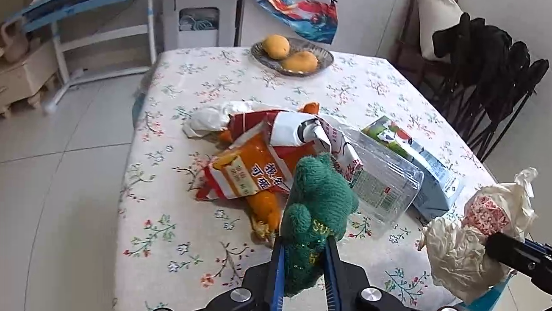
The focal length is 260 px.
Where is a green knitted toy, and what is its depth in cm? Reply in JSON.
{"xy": [322, 200], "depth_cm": 11.0}
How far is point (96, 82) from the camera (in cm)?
101.2
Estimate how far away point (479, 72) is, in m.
0.825
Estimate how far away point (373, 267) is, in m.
0.215
